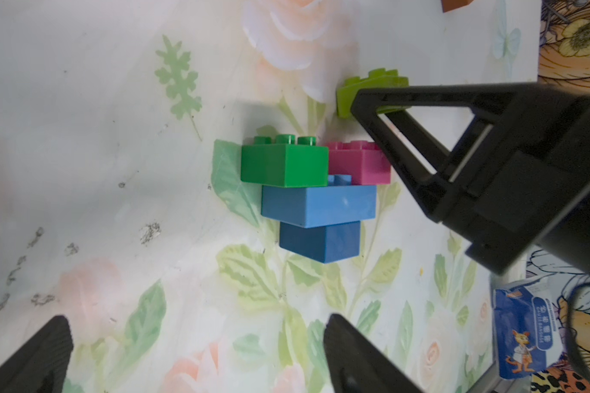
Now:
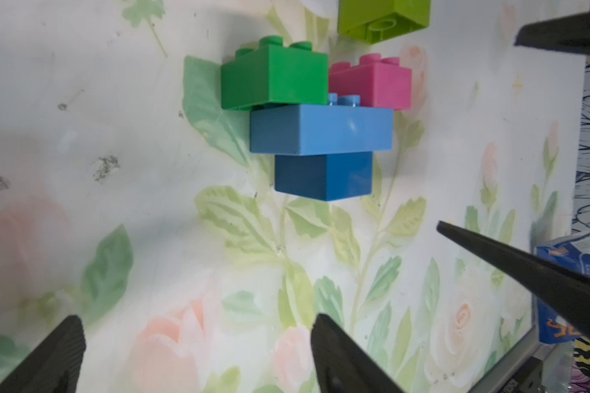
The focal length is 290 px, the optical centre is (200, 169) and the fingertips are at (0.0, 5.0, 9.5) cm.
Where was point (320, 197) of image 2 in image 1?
[319, 260]
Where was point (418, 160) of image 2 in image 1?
[395, 216]
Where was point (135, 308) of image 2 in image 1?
[165, 351]
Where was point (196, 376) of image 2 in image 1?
out of view
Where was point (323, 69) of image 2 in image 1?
[325, 159]
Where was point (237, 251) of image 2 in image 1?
[247, 300]
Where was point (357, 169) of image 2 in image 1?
[349, 236]
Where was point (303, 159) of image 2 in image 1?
[307, 229]
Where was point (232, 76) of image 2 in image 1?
[251, 157]
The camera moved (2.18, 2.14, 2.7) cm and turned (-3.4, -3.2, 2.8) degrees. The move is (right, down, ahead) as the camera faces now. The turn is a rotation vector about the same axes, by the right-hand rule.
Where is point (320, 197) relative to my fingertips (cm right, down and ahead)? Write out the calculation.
In image 1: (319, 260)
Lens distortion: small, but non-square pixels can throw off triangulation
Estimated depth ≈ 13.4 cm
Right of the camera = (x − centre x) × depth ÷ focal length = (320 − 200) × 13.4 ÷ 290 = 5.5 cm
Down from the camera = (y − centre y) × depth ÷ focal length = (197 − 169) × 13.4 ÷ 290 = 1.3 cm
Offset = (right, down, depth) − fingertips = (5.5, 1.3, 13.4) − (0.0, 5.0, 9.5) = (5.5, -3.7, 3.9) cm
Between the fingers? no
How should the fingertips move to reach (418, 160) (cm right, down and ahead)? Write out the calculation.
In image 1: (395, 216)
Lens distortion: small, but non-square pixels can throw off triangulation
Estimated depth ≈ 21.8 cm
Right of the camera = (x − centre x) × depth ÷ focal length = (418 − 200) × 21.8 ÷ 290 = 16.4 cm
Down from the camera = (y − centre y) × depth ÷ focal length = (160 − 169) × 21.8 ÷ 290 = -0.7 cm
Offset = (right, down, depth) − fingertips = (16.4, -0.7, 21.8) − (0.0, 5.0, 9.5) = (16.4, -5.7, 12.3) cm
Between the fingers? no
